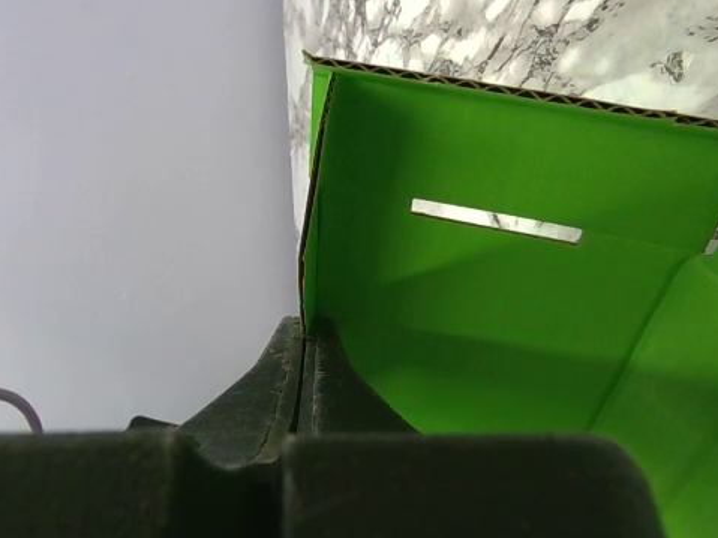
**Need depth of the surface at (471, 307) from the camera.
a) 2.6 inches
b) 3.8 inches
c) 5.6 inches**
c) 5.6 inches

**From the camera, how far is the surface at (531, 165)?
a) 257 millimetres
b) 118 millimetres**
b) 118 millimetres

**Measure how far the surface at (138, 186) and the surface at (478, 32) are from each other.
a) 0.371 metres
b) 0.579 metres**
b) 0.579 metres

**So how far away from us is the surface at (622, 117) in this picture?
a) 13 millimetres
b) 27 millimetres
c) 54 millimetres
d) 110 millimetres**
d) 110 millimetres

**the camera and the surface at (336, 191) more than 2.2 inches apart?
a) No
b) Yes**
b) Yes

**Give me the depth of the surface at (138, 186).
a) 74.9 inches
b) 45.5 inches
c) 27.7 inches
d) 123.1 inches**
c) 27.7 inches

